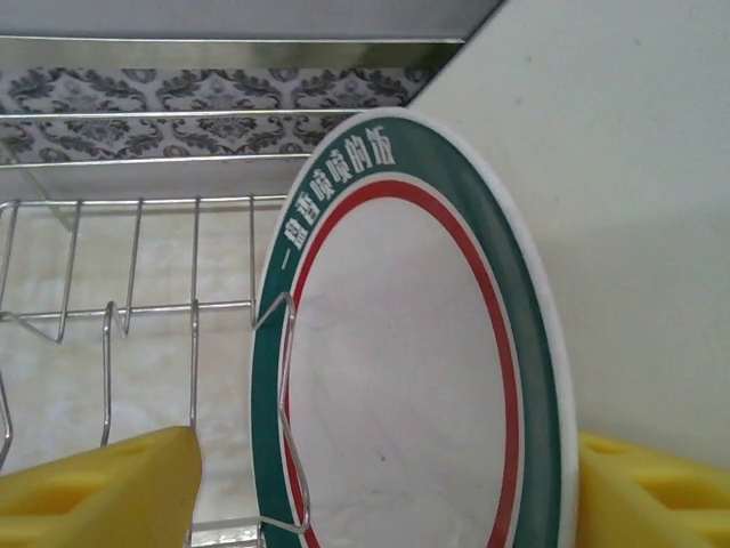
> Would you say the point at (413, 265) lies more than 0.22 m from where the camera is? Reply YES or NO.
NO
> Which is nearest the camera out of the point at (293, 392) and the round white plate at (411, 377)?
round white plate at (411, 377)
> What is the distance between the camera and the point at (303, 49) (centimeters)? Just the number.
18.1
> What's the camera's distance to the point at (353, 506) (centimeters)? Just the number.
17.1
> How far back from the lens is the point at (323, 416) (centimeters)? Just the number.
17.4
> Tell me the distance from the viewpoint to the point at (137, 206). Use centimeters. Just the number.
26.3
